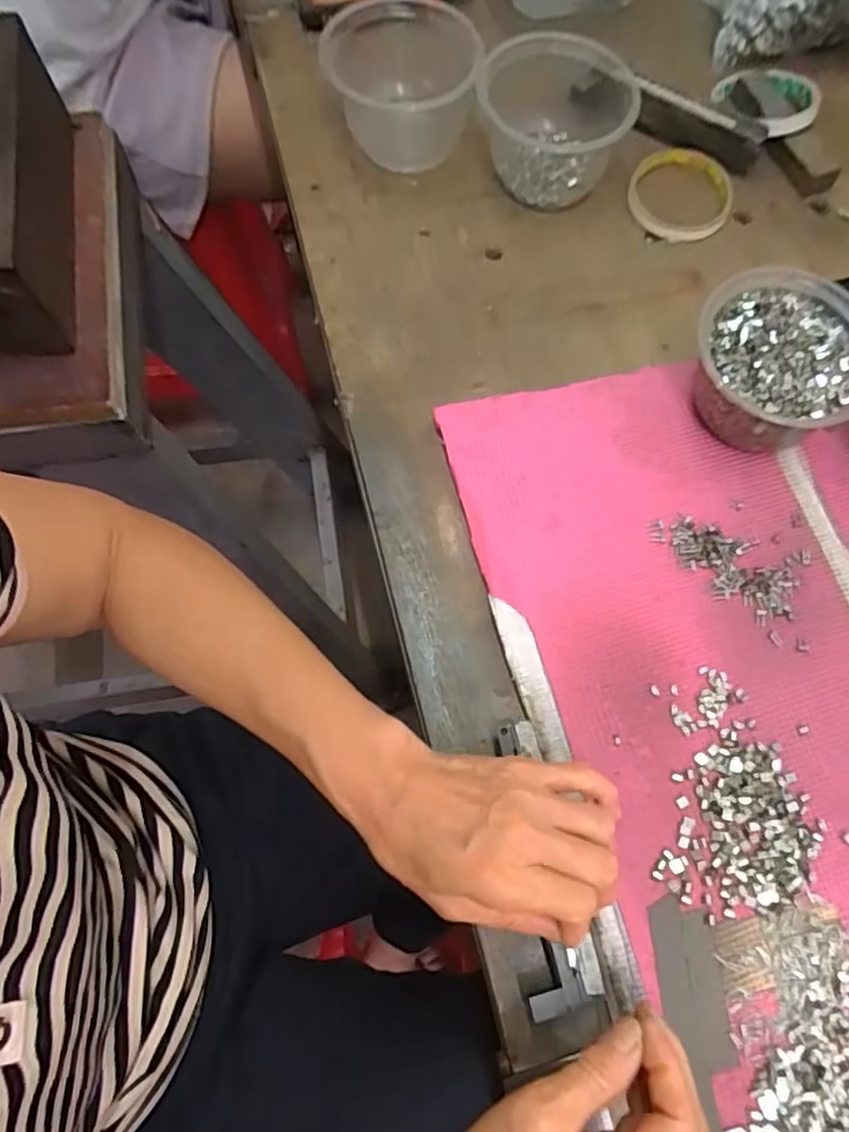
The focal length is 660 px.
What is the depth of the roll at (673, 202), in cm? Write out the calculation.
Edge pixels: (626, 196), (733, 196)
Real size ≈ 8.5 cm
Size in pixels = 733 − 626 = 107 px
Depth = focal length × real size / size in pixels = 660 × 8.5 / 107 = 52.4 cm
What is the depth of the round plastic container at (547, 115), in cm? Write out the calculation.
Edge pixels: (558, 31), (558, 211)
Real size ≈ 13.8 cm
Size in pixels = 211 − 31 = 180 px
Depth = focal length × real size / size in pixels = 660 × 13.8 / 180 = 50.6 cm
